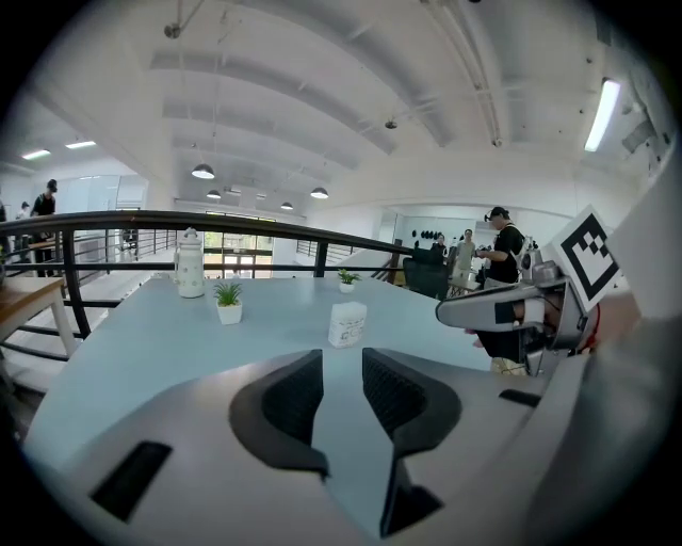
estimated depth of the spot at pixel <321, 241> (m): 0.96
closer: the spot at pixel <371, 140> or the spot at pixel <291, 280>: spot at pixel <291, 280>
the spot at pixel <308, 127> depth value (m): 2.98
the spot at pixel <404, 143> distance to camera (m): 3.11
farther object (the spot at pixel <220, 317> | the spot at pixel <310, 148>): spot at pixel <310, 148>
